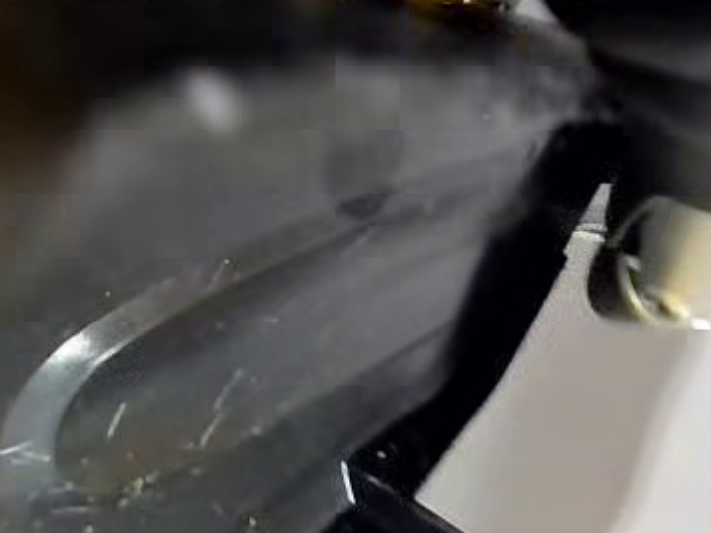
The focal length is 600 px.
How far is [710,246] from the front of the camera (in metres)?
0.09

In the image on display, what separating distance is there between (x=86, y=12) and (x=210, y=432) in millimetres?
48

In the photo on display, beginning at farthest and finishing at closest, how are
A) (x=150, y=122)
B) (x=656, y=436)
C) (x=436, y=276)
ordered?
(x=656, y=436), (x=436, y=276), (x=150, y=122)

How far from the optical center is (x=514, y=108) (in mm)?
86

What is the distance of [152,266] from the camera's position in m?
0.06

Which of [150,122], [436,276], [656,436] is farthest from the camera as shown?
[656,436]

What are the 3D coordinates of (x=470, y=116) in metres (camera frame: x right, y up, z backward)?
(0.015, 0.020, -0.081)

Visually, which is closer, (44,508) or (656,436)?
(44,508)

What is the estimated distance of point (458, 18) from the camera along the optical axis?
8.3 centimetres

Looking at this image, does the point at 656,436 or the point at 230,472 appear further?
the point at 656,436

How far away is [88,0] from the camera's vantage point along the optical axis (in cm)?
6.1

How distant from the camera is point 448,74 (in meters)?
0.08

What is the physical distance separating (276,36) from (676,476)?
30.18 inches

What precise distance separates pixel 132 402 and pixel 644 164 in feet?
0.23

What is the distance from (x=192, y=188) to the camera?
0.06 metres

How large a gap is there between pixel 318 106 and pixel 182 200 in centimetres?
1.9

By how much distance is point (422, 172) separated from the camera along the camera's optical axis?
0.08 metres

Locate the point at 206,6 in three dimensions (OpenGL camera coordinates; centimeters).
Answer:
(-1.7, 2.9, -6.7)

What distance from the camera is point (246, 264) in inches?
2.64

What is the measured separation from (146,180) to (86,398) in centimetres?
2.3

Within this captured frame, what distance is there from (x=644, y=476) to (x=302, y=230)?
753 mm

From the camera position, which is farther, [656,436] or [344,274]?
[656,436]

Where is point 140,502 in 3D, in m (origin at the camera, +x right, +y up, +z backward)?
(-0.025, -0.027, -0.070)
